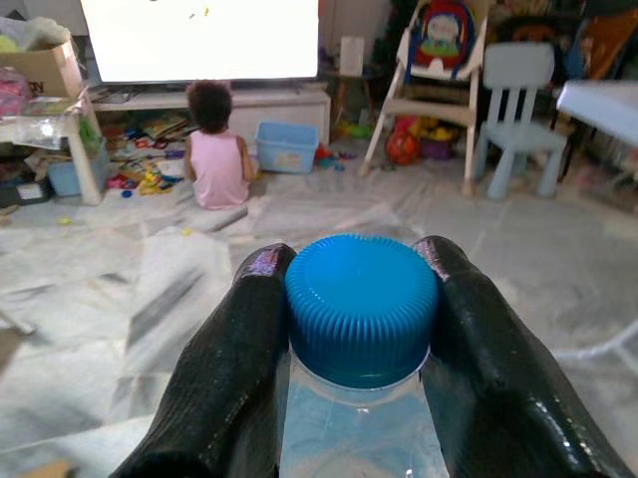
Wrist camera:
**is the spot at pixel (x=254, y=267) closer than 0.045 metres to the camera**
No

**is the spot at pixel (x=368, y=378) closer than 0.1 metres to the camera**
Yes

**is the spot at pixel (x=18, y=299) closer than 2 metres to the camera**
Yes

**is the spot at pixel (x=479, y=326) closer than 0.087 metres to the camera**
Yes

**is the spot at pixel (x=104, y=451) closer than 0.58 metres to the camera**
No

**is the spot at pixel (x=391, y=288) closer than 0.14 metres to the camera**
Yes

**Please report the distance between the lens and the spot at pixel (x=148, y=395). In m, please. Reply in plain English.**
By my estimate, the spot at pixel (x=148, y=395) is 0.974 metres from the camera.

